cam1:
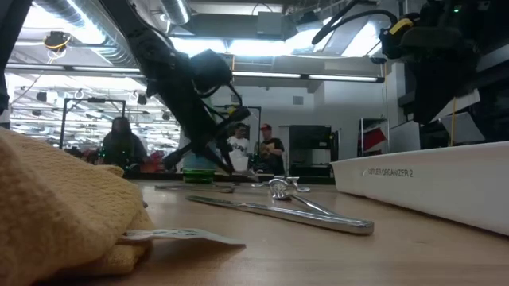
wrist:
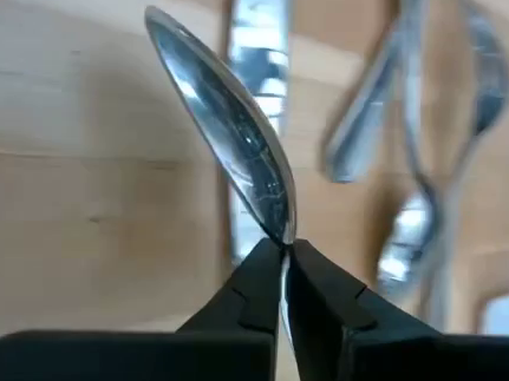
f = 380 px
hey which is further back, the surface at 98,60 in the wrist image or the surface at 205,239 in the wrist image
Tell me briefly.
The surface at 205,239 in the wrist image, I'd say.
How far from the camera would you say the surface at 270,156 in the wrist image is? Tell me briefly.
9.3 centimetres, roughly.
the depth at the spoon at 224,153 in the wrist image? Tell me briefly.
I'd estimate 9.1 centimetres.
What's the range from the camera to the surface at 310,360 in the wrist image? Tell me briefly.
I'd say 7.5 centimetres.
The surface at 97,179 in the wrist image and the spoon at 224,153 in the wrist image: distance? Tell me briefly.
The distance is about 3.5 centimetres.
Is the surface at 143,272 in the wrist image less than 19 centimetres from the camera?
Yes.
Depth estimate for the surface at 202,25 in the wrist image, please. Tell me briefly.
Maybe 11.1 centimetres.
